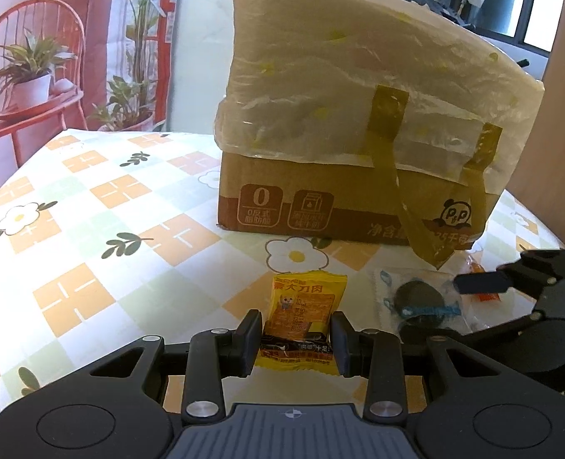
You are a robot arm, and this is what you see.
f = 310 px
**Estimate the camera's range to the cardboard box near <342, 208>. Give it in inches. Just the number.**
10.8

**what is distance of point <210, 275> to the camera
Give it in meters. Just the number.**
0.240

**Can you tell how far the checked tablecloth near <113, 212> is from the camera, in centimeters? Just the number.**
27.8

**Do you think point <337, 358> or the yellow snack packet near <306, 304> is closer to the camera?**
point <337, 358>

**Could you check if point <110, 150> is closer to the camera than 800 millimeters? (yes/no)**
yes

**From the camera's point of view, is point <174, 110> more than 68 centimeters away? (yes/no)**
yes

